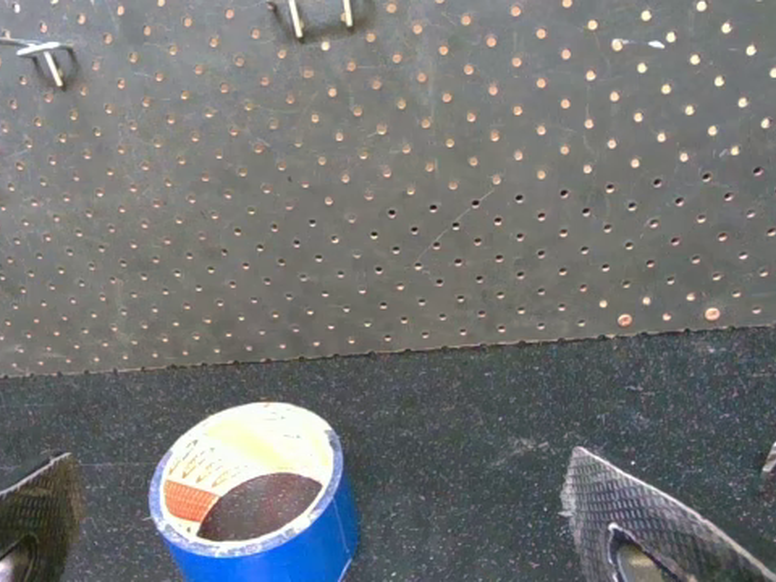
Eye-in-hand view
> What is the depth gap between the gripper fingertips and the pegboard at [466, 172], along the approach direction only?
0.239 meters
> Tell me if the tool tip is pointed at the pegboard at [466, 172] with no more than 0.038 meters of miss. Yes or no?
No
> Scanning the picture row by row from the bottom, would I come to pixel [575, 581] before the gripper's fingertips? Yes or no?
Yes
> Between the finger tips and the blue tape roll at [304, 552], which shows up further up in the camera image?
The finger tips
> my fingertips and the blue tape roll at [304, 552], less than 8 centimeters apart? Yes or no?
No
